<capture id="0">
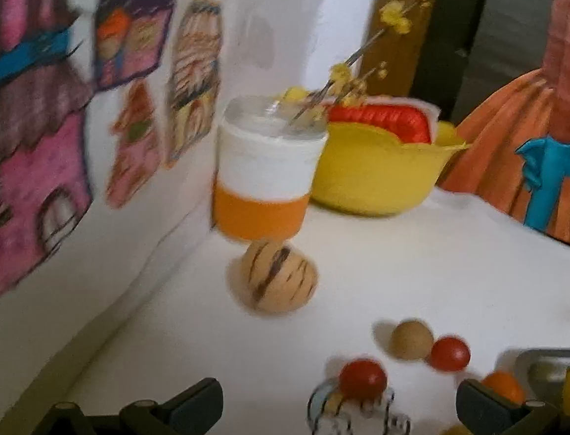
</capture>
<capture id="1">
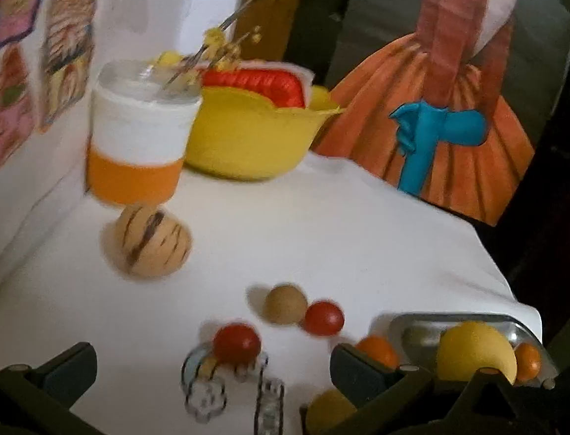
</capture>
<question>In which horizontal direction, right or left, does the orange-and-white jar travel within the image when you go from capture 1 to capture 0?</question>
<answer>right</answer>
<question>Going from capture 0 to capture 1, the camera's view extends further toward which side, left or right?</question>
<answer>right</answer>
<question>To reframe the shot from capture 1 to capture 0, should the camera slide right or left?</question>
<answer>left</answer>
